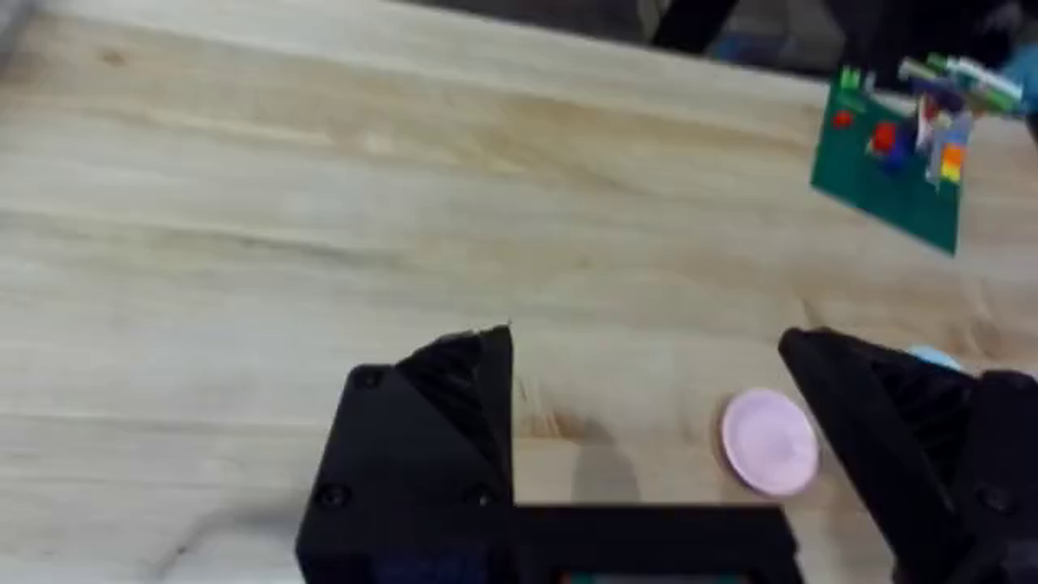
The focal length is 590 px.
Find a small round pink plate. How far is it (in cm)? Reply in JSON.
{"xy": [769, 440], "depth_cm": 45.4}
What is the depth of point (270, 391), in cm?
39.1
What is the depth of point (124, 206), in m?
0.42
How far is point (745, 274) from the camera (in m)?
0.52
